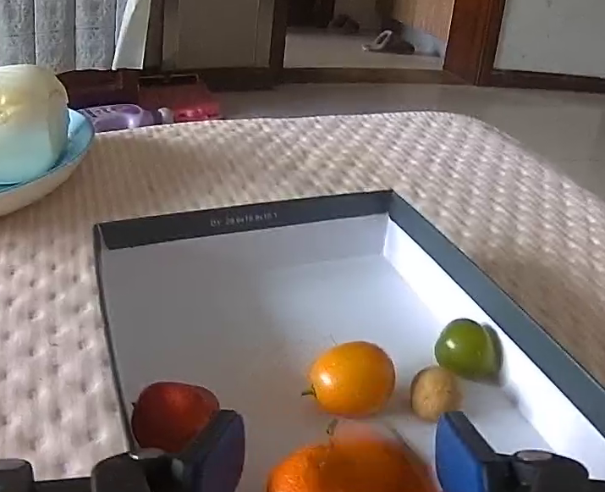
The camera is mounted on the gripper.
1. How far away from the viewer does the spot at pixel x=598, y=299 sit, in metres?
about 0.359 m
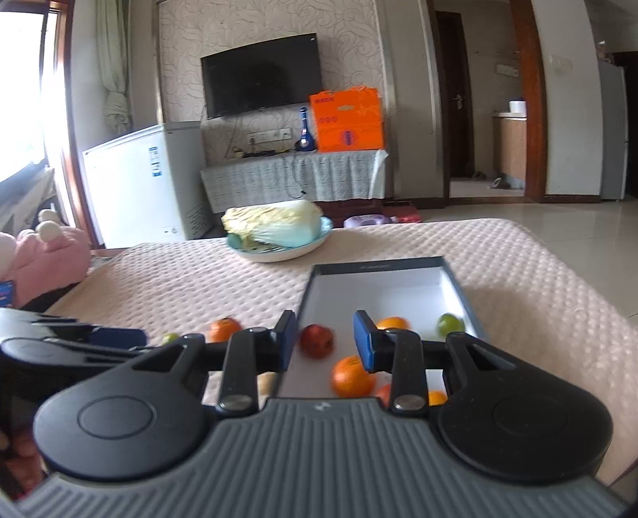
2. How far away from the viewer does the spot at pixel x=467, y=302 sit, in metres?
about 0.262 m
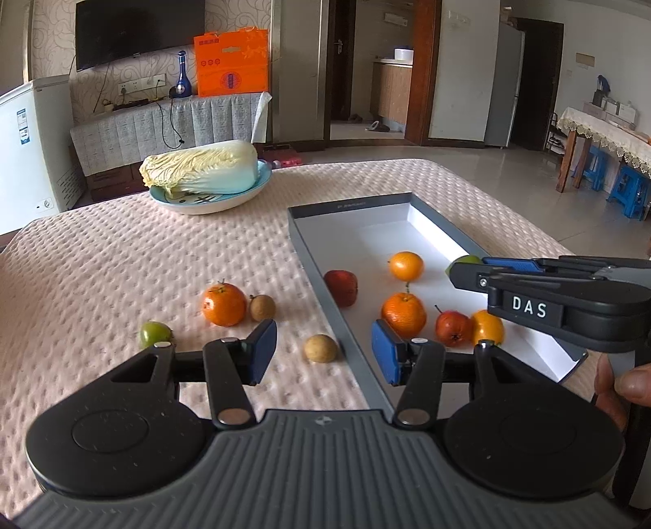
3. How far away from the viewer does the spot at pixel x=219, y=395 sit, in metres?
about 0.066 m
